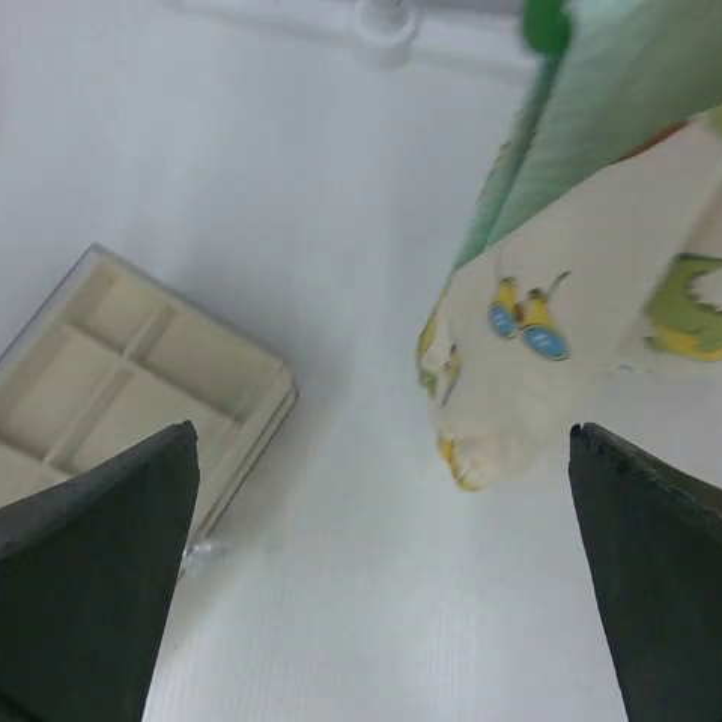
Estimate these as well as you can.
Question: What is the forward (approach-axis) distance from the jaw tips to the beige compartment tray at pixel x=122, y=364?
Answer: 15.3 cm

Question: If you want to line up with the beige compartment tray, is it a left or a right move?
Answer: left

